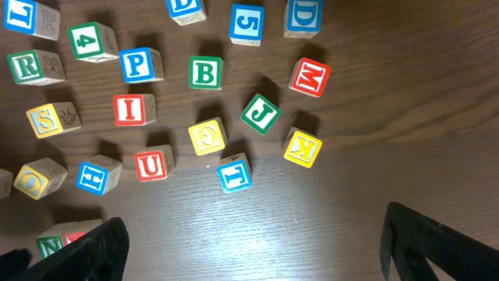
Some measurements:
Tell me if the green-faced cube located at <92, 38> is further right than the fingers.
no
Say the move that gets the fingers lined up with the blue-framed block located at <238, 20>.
1.0 centimetres to the left, 7.4 centimetres up
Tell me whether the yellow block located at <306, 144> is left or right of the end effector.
right
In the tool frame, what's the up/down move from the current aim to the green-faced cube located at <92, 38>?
5.9 centimetres up
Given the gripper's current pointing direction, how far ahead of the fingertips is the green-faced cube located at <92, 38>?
18.4 centimetres
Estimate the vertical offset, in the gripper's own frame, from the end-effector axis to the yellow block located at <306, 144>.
3.8 centimetres down
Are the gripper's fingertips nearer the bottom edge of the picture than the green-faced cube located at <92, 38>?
yes
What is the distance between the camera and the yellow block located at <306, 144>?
25.1 centimetres
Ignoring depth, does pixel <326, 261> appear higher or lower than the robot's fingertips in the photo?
lower
